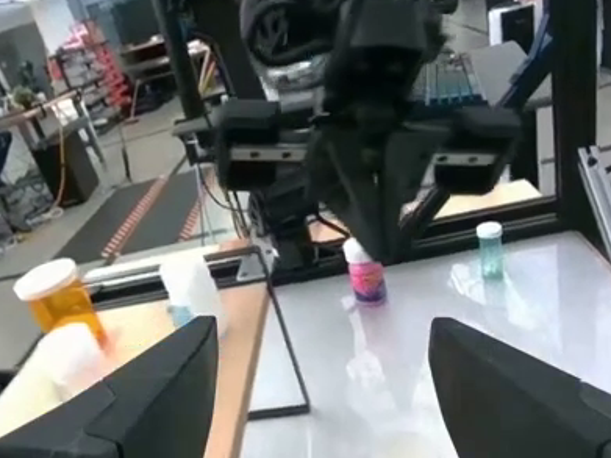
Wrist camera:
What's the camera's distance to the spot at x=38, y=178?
3.99 m

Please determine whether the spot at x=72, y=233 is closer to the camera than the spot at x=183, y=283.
no

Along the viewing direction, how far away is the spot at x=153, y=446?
0.07 m

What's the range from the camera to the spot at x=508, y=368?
0.08 m

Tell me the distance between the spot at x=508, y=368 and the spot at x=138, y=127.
5.36 m

